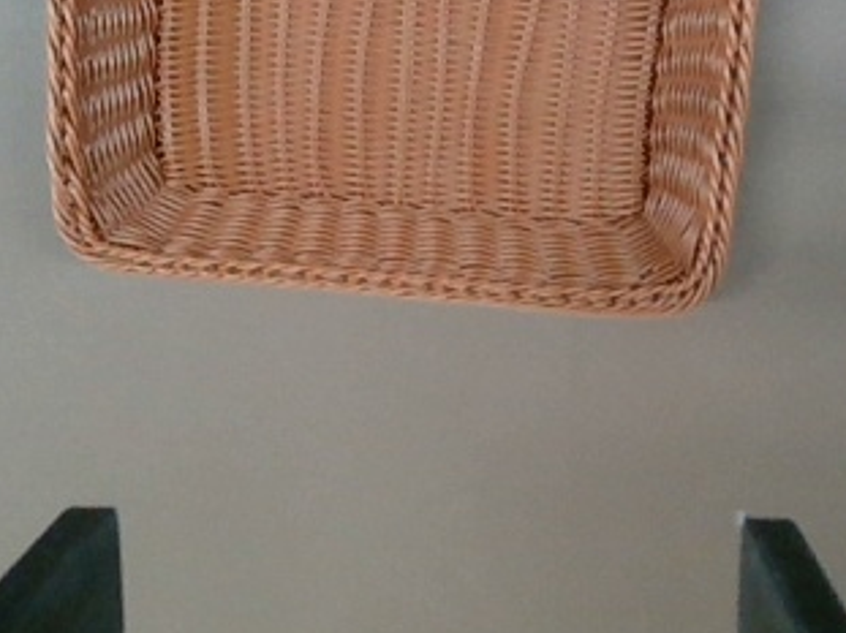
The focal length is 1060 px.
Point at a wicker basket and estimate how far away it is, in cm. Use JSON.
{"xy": [409, 44], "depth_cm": 57.2}
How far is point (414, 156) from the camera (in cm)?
58.3
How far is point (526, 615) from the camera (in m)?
0.626
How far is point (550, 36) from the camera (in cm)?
57.1
